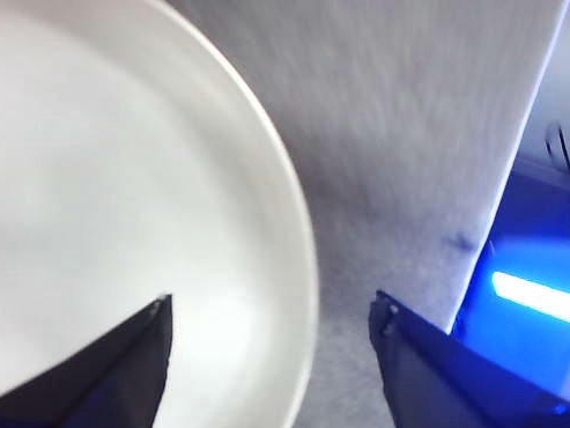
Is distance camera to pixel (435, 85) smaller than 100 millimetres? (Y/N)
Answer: N
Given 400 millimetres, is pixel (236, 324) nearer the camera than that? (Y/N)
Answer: Y
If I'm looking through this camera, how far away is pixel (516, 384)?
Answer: 74 millimetres
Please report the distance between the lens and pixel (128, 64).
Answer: 177 millimetres
